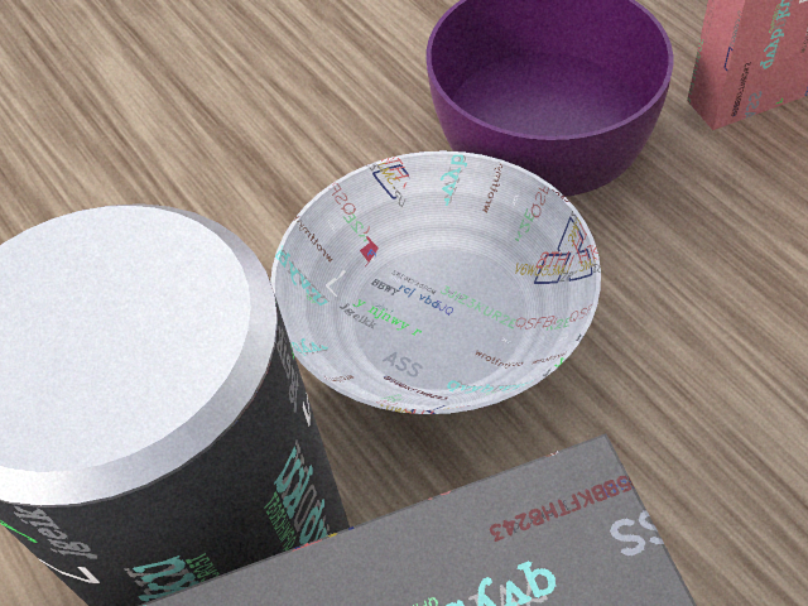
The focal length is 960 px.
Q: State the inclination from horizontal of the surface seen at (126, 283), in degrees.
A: 0 deg
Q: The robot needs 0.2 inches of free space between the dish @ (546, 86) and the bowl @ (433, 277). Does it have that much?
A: yes
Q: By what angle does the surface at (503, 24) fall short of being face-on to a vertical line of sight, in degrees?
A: 81 deg
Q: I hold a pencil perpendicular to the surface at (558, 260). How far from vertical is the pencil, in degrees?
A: 49 deg
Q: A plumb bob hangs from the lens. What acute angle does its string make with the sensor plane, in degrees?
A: 54 deg
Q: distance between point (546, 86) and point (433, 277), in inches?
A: 4.2 inches
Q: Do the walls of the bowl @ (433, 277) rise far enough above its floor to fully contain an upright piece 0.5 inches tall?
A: yes
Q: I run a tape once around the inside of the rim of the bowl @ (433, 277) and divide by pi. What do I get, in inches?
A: 3.9 inches
